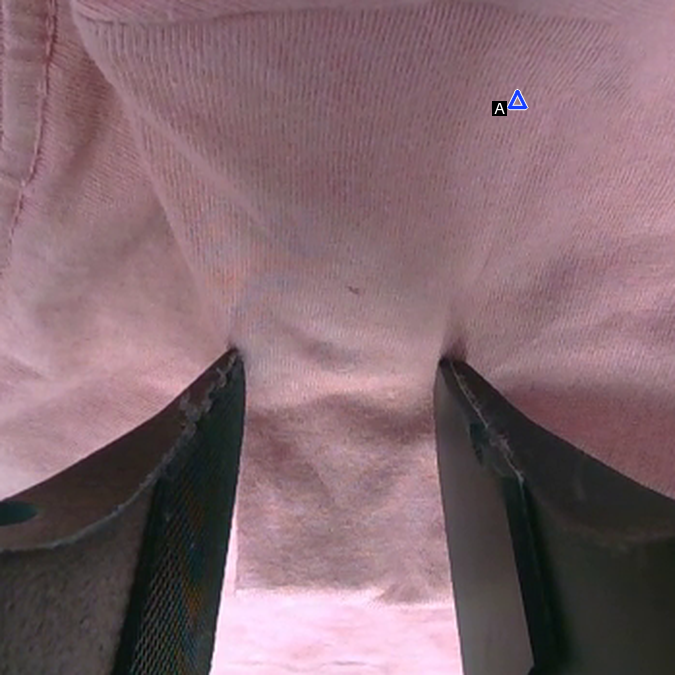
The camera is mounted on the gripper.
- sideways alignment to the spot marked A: Right 2.5cm
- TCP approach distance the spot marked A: 0.6cm
